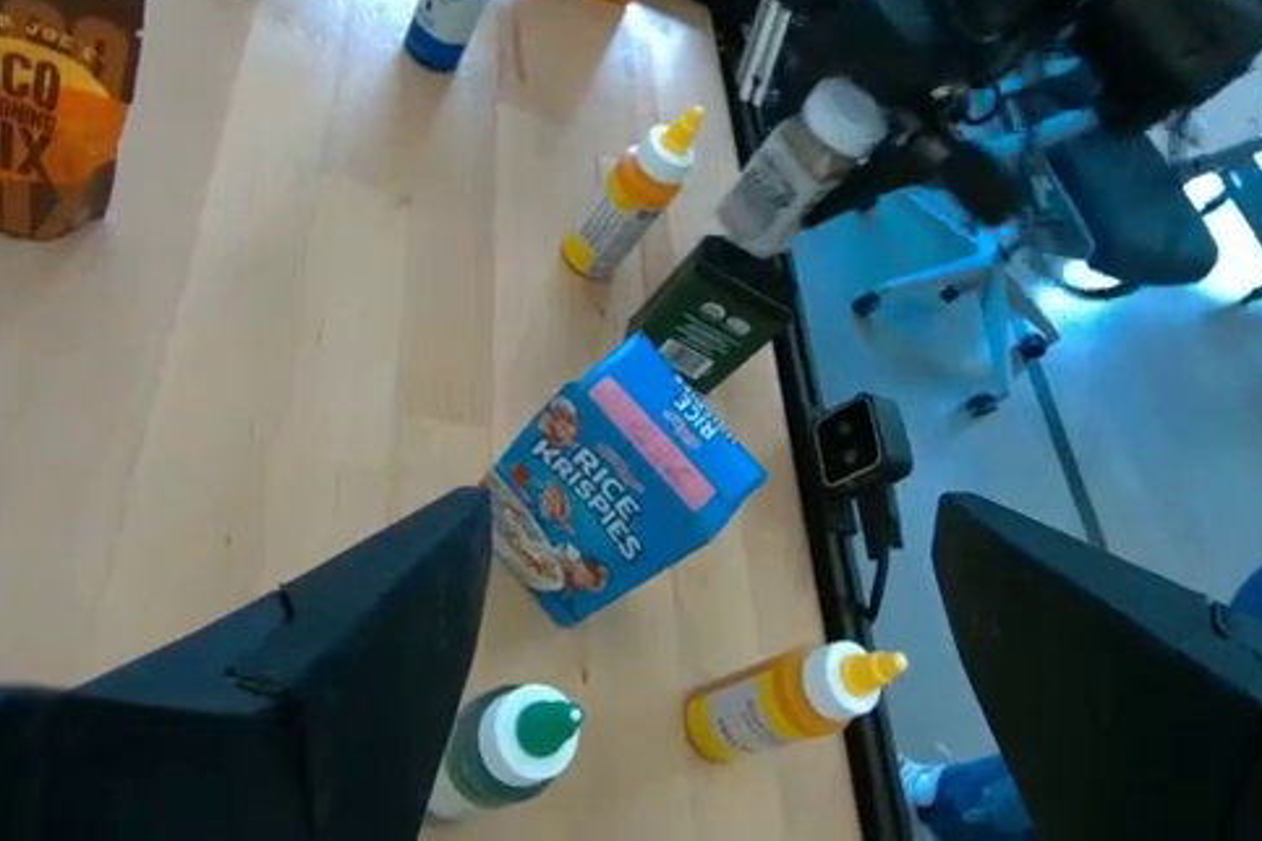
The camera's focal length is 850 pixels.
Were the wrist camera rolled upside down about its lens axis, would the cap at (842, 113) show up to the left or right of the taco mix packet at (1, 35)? left
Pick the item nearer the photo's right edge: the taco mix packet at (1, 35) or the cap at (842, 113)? the cap
